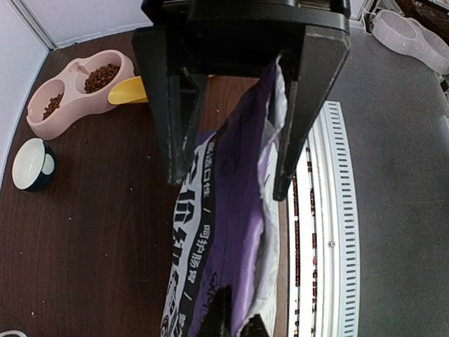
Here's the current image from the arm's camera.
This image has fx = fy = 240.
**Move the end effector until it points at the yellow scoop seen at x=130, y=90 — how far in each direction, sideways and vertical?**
20.2 centimeters to the left, 6.8 centimeters up

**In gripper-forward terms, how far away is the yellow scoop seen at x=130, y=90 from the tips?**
~37.9 centimeters

